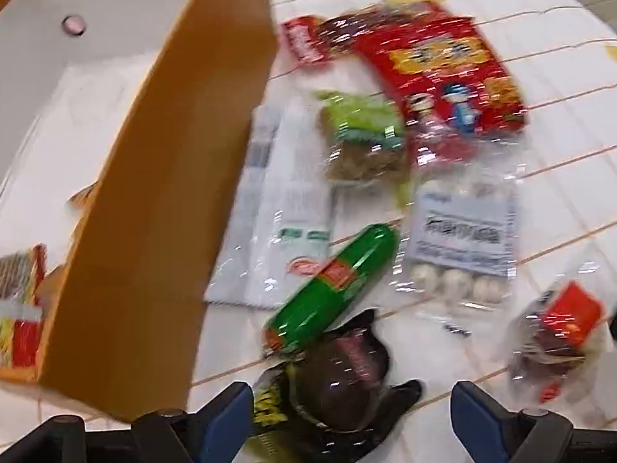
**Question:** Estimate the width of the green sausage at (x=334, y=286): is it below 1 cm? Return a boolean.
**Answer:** false

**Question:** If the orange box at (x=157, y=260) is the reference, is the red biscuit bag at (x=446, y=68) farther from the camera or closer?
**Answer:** farther

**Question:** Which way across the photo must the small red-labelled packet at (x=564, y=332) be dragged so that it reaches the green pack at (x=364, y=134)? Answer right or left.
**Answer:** left

